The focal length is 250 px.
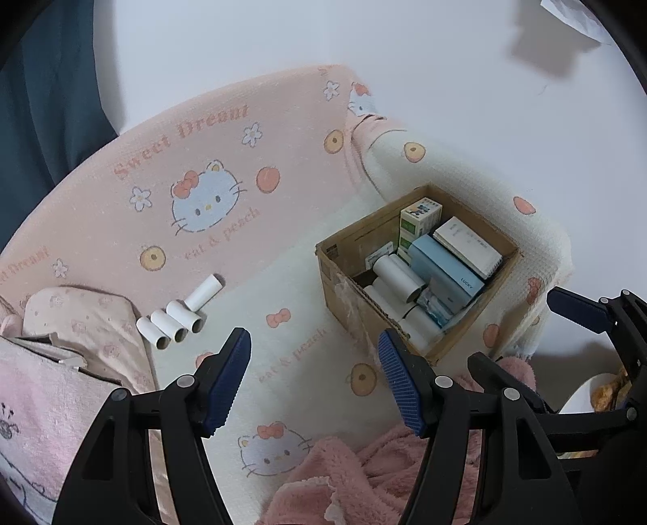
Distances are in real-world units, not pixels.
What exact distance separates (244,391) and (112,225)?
0.484 metres

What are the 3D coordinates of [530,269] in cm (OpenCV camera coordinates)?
(40.9, 0.1, 35.1)

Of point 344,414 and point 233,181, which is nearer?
point 344,414

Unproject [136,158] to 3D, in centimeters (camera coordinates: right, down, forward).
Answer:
(-40.7, -24.5, 40.1)

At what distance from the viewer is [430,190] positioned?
486 mm

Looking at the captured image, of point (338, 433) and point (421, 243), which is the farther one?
point (421, 243)

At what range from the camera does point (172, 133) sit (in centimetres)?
42.7

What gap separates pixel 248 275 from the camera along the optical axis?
0.628 metres

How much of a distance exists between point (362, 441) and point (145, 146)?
0.752 m

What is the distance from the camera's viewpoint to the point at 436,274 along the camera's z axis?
0.423 meters

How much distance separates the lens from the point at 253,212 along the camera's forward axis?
2.049 feet

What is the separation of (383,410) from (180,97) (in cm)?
83.7

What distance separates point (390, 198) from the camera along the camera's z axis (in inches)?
24.62

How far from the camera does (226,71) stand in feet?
1.540

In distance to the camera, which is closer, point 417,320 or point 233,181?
point 417,320

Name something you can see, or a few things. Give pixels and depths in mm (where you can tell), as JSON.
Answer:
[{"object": "small green-white carton", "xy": [419, 220], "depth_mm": 447}, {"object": "pink fluffy blanket", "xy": [364, 477], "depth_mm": 271}, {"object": "brown cardboard box", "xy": [344, 279], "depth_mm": 356}, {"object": "dark blue curtain", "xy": [41, 81]}]

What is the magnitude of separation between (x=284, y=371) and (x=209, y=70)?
2.477 feet

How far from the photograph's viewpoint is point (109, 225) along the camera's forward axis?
420 mm
